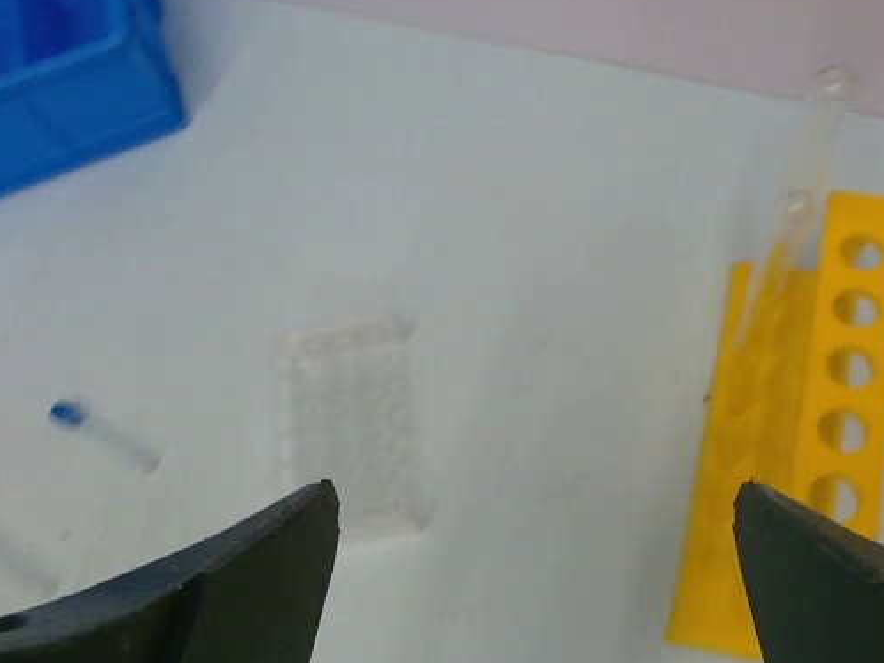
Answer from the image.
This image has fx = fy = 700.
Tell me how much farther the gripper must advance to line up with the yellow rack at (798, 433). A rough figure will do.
Around 4 inches
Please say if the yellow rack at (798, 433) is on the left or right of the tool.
Right
